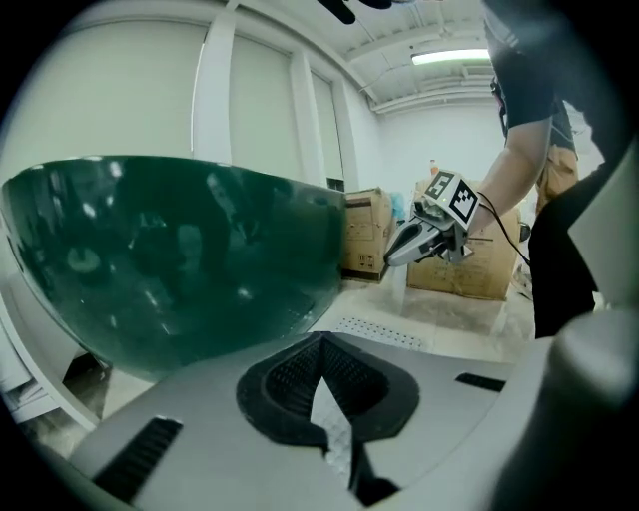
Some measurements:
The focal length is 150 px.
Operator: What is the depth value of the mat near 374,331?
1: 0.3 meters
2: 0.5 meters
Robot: 2: 0.5 meters
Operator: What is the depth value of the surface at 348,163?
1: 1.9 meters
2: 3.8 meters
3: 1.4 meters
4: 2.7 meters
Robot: 1: 1.9 meters
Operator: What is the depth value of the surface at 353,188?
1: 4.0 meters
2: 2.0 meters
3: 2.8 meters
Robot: 2: 2.0 meters
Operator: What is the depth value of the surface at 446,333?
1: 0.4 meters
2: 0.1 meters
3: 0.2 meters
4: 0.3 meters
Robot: 1: 0.4 meters
